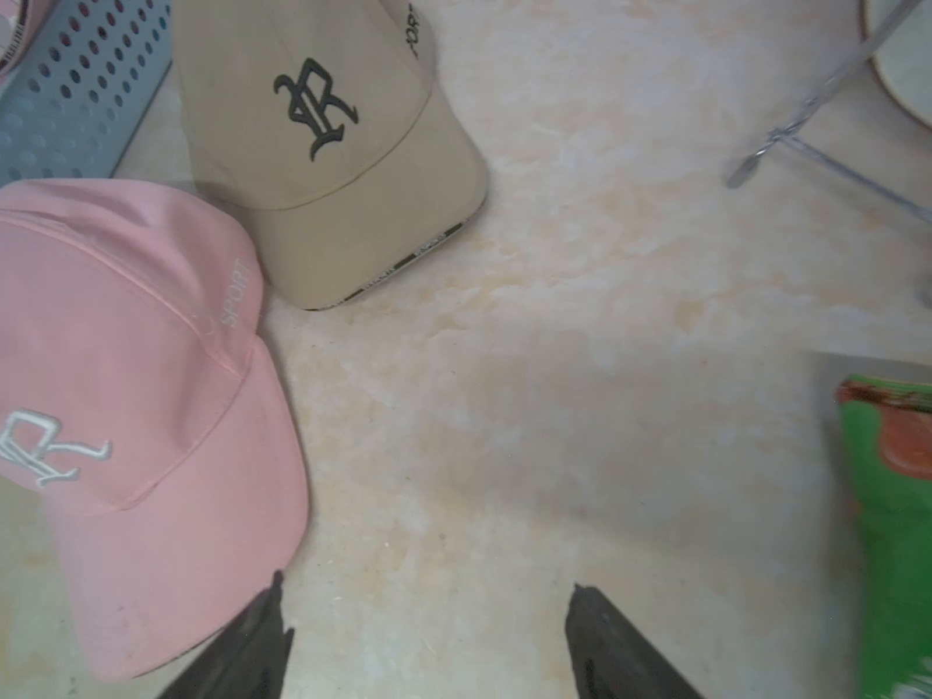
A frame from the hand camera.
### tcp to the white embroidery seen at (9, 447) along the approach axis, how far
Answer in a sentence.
Along the tool axis, the white embroidery seen at (9, 447) sits beyond the tool tip by 8.3cm.

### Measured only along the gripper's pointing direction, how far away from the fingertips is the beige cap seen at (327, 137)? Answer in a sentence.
The along-axis distance from the fingertips to the beige cap seen at (327, 137) works out to 20.4cm.

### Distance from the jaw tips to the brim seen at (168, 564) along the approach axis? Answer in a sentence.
To be level with the brim seen at (168, 564), the gripper must still advance 8.7cm.

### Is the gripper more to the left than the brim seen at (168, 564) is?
No

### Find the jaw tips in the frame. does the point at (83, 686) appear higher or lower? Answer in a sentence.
In the frame, the point at (83, 686) appears lower than the jaw tips.

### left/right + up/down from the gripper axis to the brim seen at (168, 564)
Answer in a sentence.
To line the gripper up with the brim seen at (168, 564) in its own frame, it should move 14.8cm left and 9.8cm down.

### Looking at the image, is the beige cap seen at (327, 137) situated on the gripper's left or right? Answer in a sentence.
Relative to the gripper, the beige cap seen at (327, 137) is on the left.

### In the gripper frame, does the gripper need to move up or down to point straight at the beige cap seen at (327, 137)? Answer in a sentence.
In the tool frame, the vertical direction toward the beige cap seen at (327, 137) is up.

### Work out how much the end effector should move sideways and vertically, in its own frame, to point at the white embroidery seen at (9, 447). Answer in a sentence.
Aligning the claw with the white embroidery seen at (9, 447) in the tool frame takes 19.6cm left and 2.1cm down.

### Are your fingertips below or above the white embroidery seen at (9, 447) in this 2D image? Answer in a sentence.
The fingertips appear below the white embroidery seen at (9, 447) in the 2D image.

